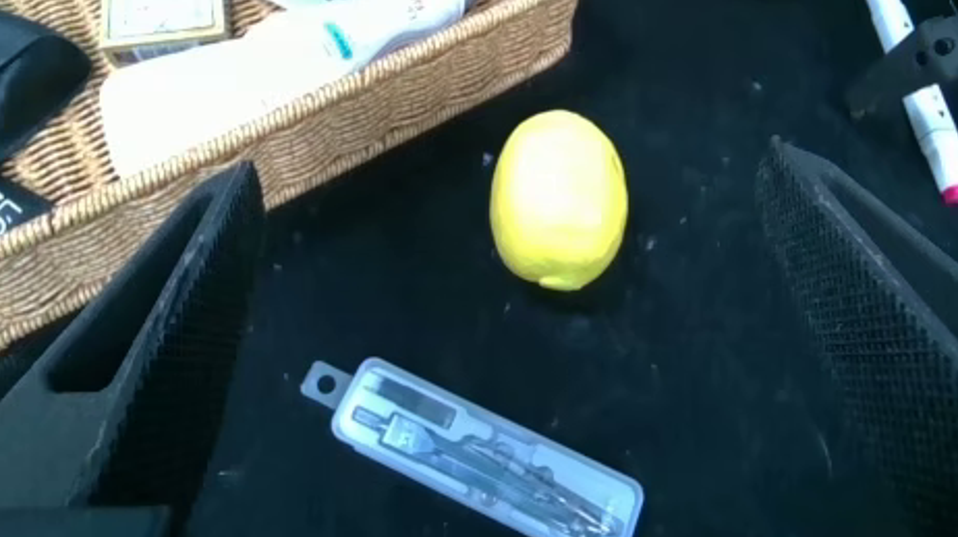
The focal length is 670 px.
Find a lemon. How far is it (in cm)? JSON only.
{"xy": [558, 179], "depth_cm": 27.8}
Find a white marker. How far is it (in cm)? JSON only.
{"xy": [940, 158], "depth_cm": 34.4}
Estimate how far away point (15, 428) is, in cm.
6.9
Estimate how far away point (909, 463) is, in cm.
8.4
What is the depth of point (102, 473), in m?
0.07
